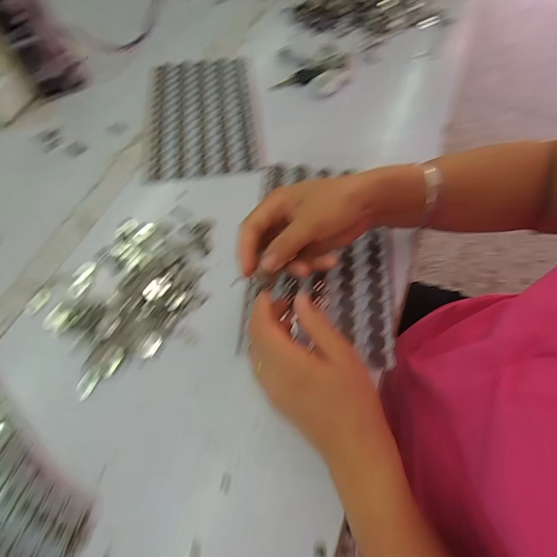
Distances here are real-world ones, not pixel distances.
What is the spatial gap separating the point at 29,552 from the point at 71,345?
15.8cm

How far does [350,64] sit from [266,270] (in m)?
0.42

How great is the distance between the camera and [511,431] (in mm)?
197

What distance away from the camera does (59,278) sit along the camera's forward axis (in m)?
0.35

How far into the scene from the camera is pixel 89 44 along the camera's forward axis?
19.19 inches

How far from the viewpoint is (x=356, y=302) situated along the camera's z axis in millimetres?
331

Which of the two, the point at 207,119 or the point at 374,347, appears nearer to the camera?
the point at 374,347

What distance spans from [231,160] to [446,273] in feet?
3.44

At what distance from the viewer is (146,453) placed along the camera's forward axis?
0.27 meters

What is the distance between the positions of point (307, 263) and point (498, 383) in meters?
0.16

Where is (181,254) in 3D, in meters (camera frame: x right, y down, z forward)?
(-0.111, -0.028, 0.356)

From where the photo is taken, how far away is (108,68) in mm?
488

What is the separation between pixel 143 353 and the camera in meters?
0.31

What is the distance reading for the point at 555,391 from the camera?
173mm

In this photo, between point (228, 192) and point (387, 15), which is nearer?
point (228, 192)

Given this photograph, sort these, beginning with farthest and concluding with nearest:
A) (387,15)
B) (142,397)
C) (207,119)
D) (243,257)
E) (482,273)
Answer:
(482,273), (387,15), (207,119), (142,397), (243,257)

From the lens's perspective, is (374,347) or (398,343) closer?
(374,347)

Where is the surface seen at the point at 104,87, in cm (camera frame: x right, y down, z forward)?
(-26.7, -29.3, 47.8)

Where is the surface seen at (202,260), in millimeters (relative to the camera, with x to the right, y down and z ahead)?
(-87, -20, 355)

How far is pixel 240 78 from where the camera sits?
1.610 ft

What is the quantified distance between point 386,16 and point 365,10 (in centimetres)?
4.1

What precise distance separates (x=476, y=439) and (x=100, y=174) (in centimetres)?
50.4

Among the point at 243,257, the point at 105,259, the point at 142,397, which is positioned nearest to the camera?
the point at 243,257
